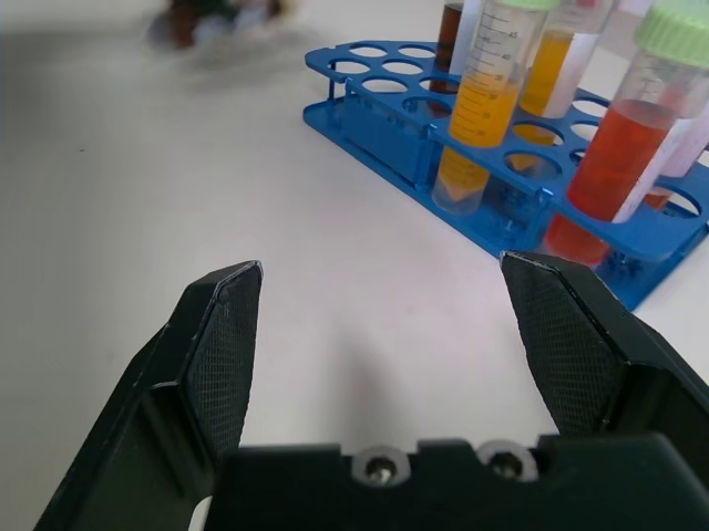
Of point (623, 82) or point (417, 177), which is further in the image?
point (417, 177)

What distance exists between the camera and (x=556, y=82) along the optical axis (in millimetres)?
241

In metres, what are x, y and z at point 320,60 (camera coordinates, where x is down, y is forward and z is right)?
(-0.138, 0.292, -0.019)

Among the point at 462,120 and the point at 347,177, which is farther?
the point at 347,177

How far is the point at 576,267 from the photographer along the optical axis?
3.15 inches

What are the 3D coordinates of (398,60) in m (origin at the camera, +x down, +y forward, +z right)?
(-0.144, 0.306, 0.035)

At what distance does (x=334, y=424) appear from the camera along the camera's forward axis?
0.517 feet

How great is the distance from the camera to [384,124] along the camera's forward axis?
0.840 feet

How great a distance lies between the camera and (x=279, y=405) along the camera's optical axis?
0.527 ft

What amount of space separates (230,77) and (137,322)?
0.249m

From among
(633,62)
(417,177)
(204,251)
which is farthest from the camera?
(417,177)

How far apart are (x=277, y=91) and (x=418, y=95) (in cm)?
13.9

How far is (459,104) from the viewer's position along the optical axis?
0.724 ft

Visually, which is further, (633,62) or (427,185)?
(427,185)

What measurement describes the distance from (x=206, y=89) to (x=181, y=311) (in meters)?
0.314

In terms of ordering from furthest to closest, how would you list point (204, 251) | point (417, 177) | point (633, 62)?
1. point (417, 177)
2. point (204, 251)
3. point (633, 62)

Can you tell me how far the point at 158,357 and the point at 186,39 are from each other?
13.23 inches

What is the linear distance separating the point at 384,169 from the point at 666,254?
15.4cm

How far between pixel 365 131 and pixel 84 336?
0.619 feet

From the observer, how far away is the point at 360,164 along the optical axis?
287mm

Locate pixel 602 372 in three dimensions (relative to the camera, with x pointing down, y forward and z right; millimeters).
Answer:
(16, 66, 38)

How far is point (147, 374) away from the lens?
0.062 metres

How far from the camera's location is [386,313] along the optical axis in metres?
0.198
